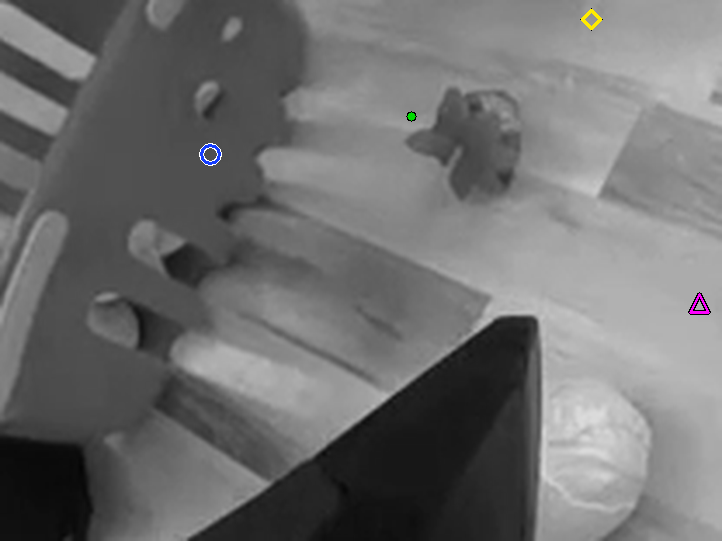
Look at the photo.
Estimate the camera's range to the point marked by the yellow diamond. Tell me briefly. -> Roughly 40.2 cm.
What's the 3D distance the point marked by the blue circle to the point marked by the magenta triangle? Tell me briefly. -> roughly 18.2 cm
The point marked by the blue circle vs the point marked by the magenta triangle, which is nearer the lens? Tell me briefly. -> The point marked by the magenta triangle is nearer.
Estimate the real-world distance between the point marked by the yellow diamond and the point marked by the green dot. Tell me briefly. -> Around 7.8 cm, point to point.
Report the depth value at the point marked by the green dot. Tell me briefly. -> 43.3 cm, roughly.
